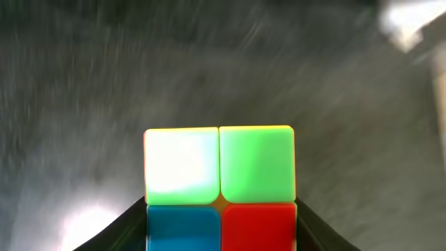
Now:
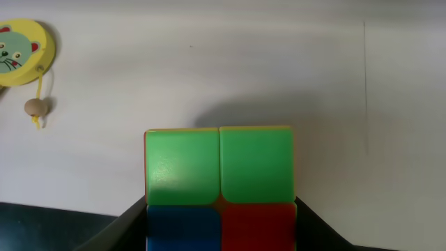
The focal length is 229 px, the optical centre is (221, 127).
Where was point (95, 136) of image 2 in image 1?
out of view
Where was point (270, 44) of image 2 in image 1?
out of view
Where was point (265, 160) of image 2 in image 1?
moved
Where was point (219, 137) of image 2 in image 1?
moved
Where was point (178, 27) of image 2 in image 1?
out of view
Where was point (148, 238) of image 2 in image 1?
on the gripper
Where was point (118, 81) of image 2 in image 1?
out of view
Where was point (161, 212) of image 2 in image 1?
on the gripper
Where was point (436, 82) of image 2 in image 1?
out of view
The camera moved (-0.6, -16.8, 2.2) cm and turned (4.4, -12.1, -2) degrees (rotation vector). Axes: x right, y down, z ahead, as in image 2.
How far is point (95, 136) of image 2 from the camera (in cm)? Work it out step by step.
In image 1: out of view, so can't triangulate
Estimated depth ≈ 14.3 cm
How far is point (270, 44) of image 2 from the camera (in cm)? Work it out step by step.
In image 1: out of view, so can't triangulate
Estimated depth ≈ 15.3 cm
